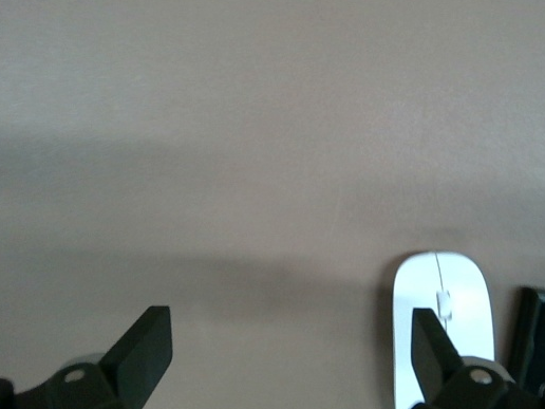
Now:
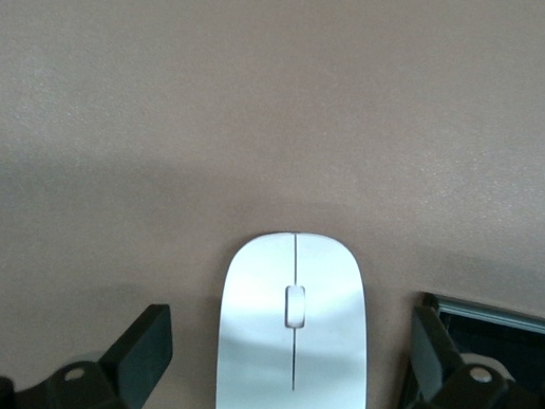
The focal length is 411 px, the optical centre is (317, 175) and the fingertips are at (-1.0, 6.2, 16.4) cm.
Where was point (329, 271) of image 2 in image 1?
[462, 278]
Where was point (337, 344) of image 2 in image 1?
[473, 331]
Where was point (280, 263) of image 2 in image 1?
[430, 276]
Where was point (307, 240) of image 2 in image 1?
[445, 257]
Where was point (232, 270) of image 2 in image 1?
[398, 281]
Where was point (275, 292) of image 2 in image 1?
[429, 295]
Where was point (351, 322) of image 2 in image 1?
[481, 314]
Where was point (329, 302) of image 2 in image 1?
[465, 301]
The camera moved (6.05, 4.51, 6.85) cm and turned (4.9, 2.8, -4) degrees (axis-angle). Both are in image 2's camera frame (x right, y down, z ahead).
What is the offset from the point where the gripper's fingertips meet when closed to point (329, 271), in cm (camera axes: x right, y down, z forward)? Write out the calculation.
Match in image 1: (462, 278)
Lens distortion: small
Without the rotation = (462, 278) rotated by (-4.9, -2.8, 4) degrees = (434, 324)
Disparity in x = 434 − 329 = 105 px
Pixels from centre = 434 − 317 = 117 px
Depth = (focal length × move right − pixels from centre × move ahead) / disparity = (411 × 6.05 − 117 × 6.85) / 105 = (2486.55 − 801.45) / 105 = 1685.1 / 105 = 16.0 cm
Right of the camera = (x − centre x) × depth / focal length = (329 − 317) × 16.0 / 411 = 0.5 cm
Down from the camera = (y − centre y) × depth / focal length = (271 − 175) × 16.0 / 411 = 3.7 cm
From the fingertips = (right, down, depth) − fingertips = (0.5, 3.7, 16.0) − (-1.0, 6.2, 16.4) = (1.5, -2.5, -0.4) cm
Would the fingertips close on that exact spot? no
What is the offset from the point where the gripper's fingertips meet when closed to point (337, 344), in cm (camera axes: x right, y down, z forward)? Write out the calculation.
Match in image 1: (473, 331)
Lens distortion: small
Without the rotation = (473, 331) rotated by (-4.9, -2.8, 4) degrees = (443, 380)
Disparity in x = 443 − 337 = 106 px
Pixels from centre = 443 − 317 = 126 px
Depth = (focal length × move right − pixels from centre × move ahead) / disparity = (411 × 6.05 − 126 × 6.85) / 106 = (2486.55 − 863.1) / 106 = 1623.45 / 106 = 15.3 cm
Right of the camera = (x − centre x) × depth / focal length = (337 − 317) × 15.3 / 411 = 0.7 cm
Down from the camera = (y − centre y) × depth / focal length = (344 − 175) × 15.3 / 411 = 6.3 cm
From the fingertips = (right, down, depth) − fingertips = (0.7, 6.3, 15.3) − (-1.0, 6.2, 16.4) = (1.7, 0.1, -1.1) cm
Would the fingertips close on that exact spot? yes
